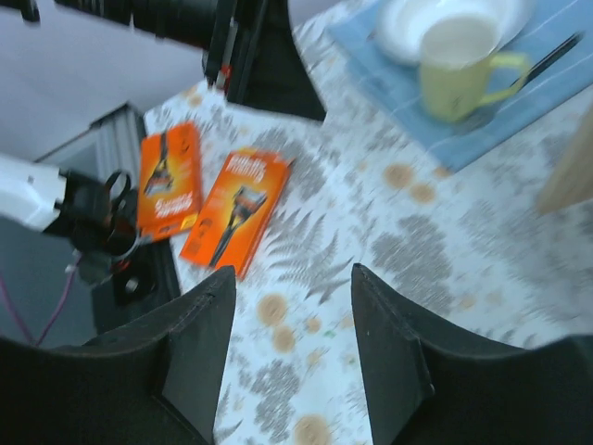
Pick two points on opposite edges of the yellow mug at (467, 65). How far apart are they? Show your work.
Real size ≈ 11.0 cm
Endpoints: (446, 19), (486, 104)
Size in the image = √((486 − 446)² + (104 − 19)²) = 94 px
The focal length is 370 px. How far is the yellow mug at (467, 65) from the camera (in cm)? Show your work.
Depth = focal length × real size ÷ size in the image = 370 × 11.0 ÷ 94 = 43.3 cm
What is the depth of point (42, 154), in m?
0.740
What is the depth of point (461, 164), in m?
0.449
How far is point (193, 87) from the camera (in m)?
0.686
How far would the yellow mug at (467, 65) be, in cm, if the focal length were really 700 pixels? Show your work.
Depth = focal length × real size ÷ size in the image = 700 × 11.0 ÷ 94 = 81.9 cm
